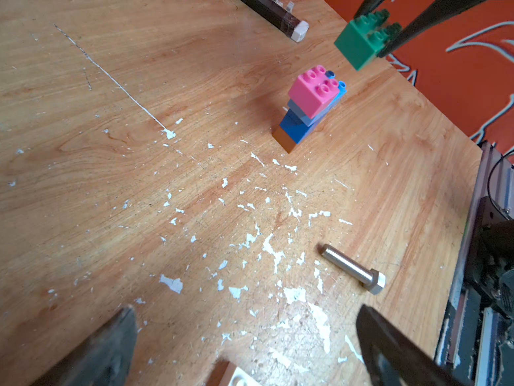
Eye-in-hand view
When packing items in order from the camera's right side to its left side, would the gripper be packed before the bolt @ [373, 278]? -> no
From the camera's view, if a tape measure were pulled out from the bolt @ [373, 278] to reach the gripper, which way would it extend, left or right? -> left
